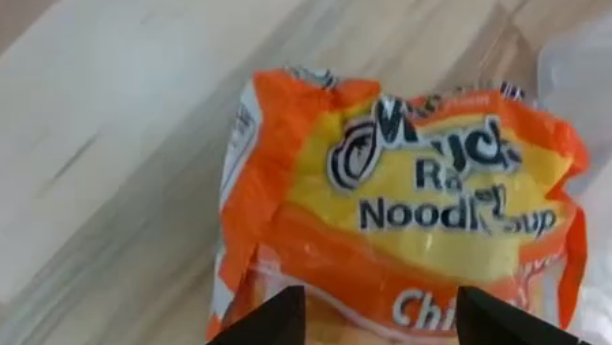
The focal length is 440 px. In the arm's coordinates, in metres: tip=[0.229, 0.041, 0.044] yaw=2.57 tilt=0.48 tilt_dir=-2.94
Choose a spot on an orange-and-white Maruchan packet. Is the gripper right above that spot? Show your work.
Orange-and-white Maruchan packet: pixel (395, 201)
Going straight down, the gripper lands at: (381, 307)
Gap right in the picture: about 0.001 m
Gap up in the picture: about 0.026 m
Picture right, in the arm's axes = (cos(yaw), sin(yaw)) = (cos(2.57), sin(2.57)) = (-0.841, 0.541)
Picture up, in the arm's axes = (-sin(yaw), cos(yaw)) = (-0.541, -0.841)
Move = gap right * picture right + gap up * picture up = 0.001 * (-0.841, 0.541) + 0.026 * (-0.541, -0.841) = (-0.015, -0.021) m
Goal = tip + move = (0.229, 0.041) + (-0.015, -0.021) = (0.214, 0.020) m
Length of the move = sqrt((-0.015)^2 + (-0.021)^2) = 0.026 m
Lined up (within 0.02 m)? 0.026 >= 0.02, so no
